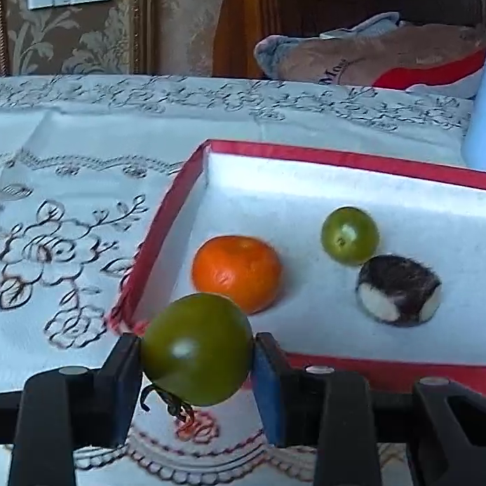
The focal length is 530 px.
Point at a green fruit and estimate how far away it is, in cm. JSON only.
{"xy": [195, 353], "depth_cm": 13.7}
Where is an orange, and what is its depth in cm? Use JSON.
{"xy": [238, 267], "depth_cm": 24.2}
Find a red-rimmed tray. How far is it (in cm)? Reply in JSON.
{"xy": [483, 229], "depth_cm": 32.8}
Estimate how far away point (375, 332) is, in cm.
24.5
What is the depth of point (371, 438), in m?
0.075
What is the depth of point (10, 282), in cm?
26.9
